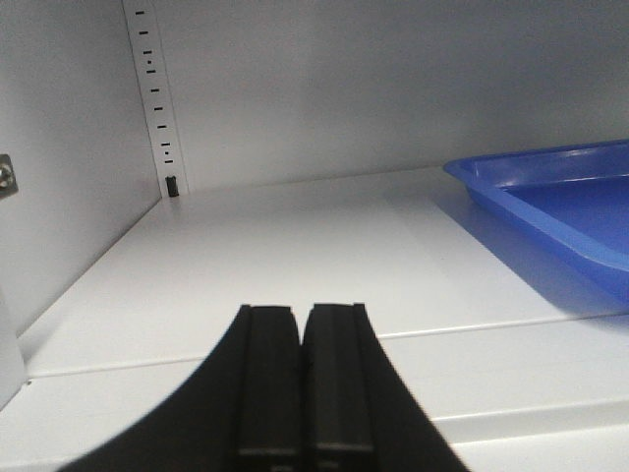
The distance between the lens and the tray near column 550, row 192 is 401 mm.
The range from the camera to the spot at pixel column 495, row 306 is 241 mm.
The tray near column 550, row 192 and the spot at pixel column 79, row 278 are 367 mm apart.
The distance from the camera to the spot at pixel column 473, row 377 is 191 mm.
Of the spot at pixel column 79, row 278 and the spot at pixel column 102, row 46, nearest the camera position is the spot at pixel column 79, row 278.
